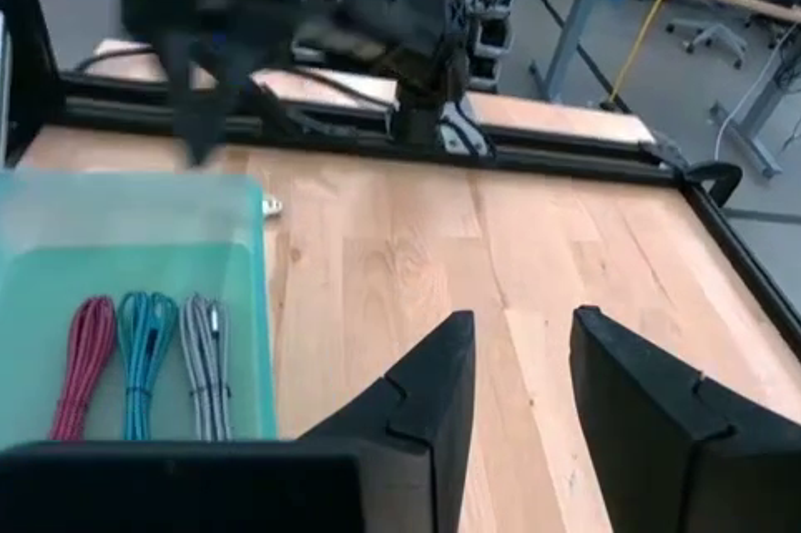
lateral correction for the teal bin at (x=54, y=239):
left
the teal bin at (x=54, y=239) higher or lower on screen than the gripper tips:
higher
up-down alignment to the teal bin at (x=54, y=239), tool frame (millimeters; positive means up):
-90
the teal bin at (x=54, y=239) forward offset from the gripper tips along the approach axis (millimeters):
285
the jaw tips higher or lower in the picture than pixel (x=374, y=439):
higher
